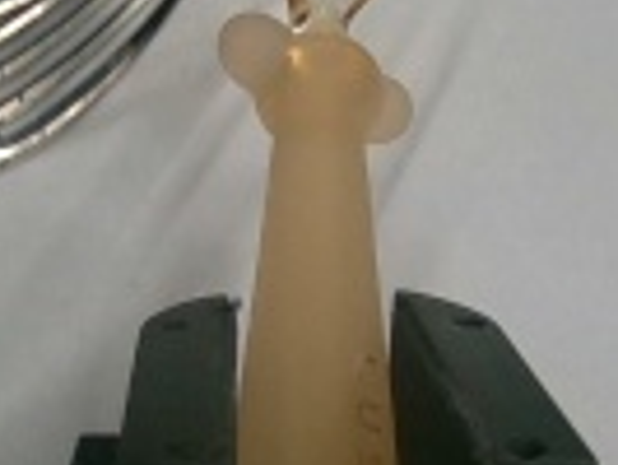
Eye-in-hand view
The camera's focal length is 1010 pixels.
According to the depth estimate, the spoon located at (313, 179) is 9.7 cm from the camera.
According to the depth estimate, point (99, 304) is 14.3 cm from the camera.
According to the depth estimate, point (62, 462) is 12.9 cm from the camera.
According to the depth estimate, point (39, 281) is 14.3 cm from the camera.
